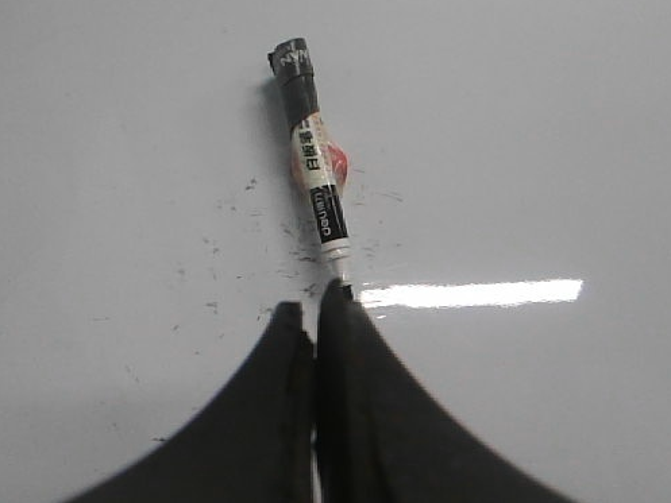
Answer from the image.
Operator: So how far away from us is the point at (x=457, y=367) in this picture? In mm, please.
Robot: 343
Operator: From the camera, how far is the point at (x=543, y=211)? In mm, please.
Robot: 354
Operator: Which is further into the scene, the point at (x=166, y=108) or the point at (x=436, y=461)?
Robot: point at (x=166, y=108)
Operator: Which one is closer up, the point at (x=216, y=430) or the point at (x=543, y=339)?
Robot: point at (x=216, y=430)
